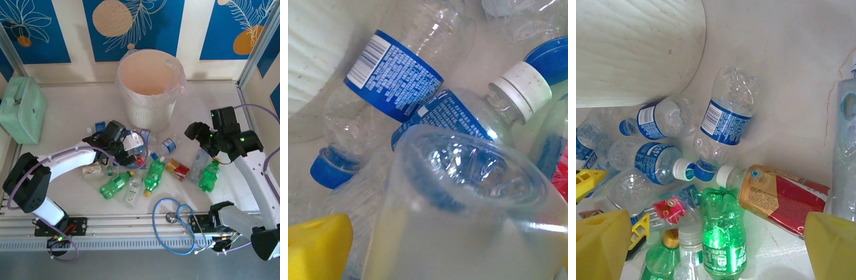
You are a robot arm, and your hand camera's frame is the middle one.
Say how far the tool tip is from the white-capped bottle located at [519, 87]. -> 0.081 meters.
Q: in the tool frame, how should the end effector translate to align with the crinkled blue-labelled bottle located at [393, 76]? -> Left by 0.036 meters, up by 0.047 meters.
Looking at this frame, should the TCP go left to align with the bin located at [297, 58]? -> Yes.
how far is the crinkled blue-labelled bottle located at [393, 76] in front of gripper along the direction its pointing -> 0.072 meters.
